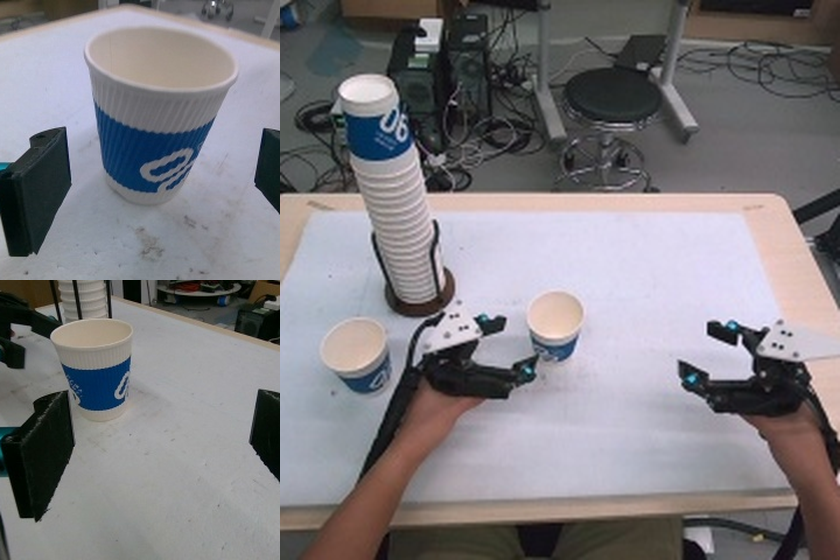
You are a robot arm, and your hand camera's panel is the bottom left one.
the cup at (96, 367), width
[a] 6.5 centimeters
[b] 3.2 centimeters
a
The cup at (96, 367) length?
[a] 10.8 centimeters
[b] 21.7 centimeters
a
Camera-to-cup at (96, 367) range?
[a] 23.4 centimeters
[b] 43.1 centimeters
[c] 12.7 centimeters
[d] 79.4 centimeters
a
